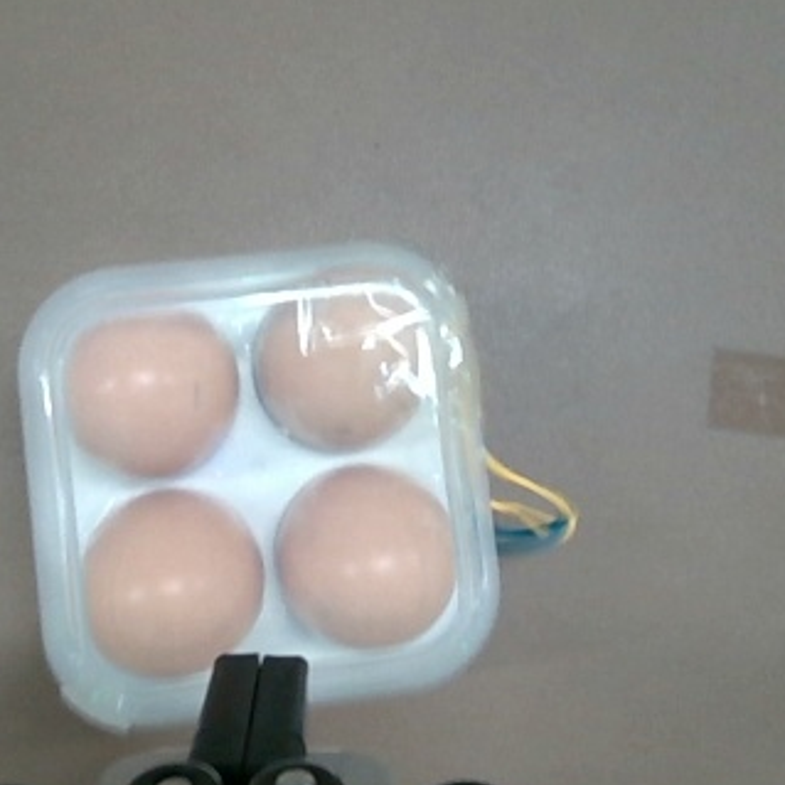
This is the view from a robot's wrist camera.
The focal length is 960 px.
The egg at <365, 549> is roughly 39 mm across.
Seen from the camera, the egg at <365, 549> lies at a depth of 208 mm.
